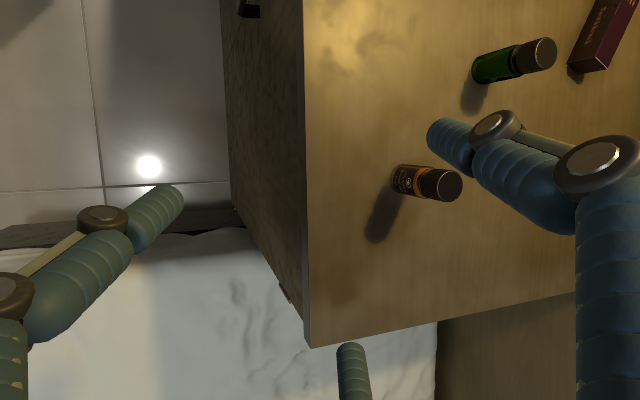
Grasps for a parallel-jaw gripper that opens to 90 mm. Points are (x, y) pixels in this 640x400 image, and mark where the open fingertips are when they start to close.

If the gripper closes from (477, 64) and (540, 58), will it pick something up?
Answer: Yes

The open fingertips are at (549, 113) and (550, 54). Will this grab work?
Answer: No

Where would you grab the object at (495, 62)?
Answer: [[506, 31], [513, 92]]

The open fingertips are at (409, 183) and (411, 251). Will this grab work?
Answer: No

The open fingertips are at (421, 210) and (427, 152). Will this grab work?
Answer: Yes

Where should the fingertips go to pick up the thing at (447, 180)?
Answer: [[416, 210], [427, 152]]

